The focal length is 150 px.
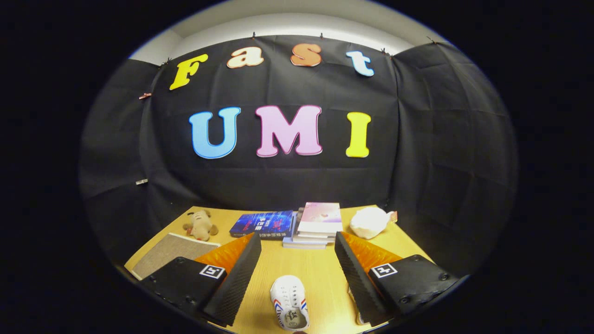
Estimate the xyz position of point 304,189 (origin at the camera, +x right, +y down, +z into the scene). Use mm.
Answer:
(19, 107, 890)

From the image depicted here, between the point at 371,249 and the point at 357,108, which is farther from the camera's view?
the point at 357,108

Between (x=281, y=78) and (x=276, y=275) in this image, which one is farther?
(x=281, y=78)

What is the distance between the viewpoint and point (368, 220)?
510 mm

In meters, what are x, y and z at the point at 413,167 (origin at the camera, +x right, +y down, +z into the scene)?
(0.774, -0.047, 0.842)

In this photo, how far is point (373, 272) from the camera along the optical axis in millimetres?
62

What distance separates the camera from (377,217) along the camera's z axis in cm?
50.3

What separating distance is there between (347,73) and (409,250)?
1183 mm

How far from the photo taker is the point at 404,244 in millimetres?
432

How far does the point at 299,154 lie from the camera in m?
0.849

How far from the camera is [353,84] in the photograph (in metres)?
0.805

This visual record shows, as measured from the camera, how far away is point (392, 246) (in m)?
0.444

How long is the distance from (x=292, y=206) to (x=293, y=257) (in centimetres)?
46.1

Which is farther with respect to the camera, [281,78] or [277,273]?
[281,78]

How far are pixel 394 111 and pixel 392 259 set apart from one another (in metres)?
1.159

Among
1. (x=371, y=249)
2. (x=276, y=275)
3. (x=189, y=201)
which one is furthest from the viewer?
(x=189, y=201)

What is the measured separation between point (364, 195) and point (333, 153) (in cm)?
39.8

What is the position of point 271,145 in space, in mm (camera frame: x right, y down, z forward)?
(-162, -173, 821)

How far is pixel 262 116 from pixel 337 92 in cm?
49.1

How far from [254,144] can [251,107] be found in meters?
0.252

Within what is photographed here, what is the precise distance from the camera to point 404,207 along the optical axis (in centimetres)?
89.8

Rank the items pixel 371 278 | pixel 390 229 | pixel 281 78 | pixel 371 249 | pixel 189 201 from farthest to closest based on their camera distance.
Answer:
pixel 189 201, pixel 281 78, pixel 390 229, pixel 371 249, pixel 371 278

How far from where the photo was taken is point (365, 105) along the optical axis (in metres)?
0.840
